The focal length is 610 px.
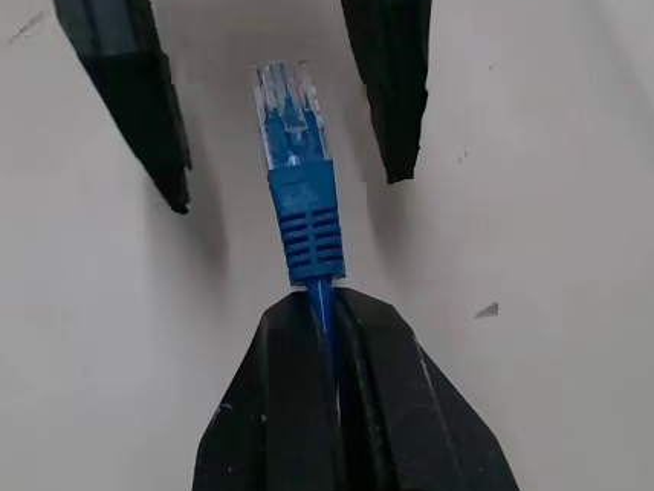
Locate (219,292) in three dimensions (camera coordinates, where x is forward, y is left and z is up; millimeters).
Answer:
(143, 26, -11)

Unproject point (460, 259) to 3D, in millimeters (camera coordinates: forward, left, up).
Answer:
(153, -33, -3)

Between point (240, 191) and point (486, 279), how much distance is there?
0.212 feet

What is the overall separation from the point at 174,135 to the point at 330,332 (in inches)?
2.04

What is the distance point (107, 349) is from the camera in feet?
0.441

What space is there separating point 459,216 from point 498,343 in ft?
0.110

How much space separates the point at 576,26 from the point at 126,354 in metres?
0.160

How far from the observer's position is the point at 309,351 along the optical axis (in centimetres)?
7.6

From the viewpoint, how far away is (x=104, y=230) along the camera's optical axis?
146mm

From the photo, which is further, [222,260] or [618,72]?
[618,72]

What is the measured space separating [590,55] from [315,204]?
0.123 meters

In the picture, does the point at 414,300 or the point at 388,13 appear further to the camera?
the point at 414,300

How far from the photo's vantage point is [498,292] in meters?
0.151

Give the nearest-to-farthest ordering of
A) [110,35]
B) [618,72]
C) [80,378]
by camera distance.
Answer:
[110,35]
[80,378]
[618,72]

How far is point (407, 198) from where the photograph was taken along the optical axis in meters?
0.158

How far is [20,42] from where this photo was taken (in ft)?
0.560

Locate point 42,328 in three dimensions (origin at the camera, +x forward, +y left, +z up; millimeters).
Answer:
(135, 67, -19)

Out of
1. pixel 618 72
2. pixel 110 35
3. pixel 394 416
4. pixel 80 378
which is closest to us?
pixel 394 416

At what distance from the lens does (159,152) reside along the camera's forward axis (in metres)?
0.115

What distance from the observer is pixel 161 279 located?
143 mm

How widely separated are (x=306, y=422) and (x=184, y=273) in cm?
8.6

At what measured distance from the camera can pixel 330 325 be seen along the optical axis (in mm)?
92

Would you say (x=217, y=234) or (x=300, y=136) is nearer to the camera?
(x=300, y=136)
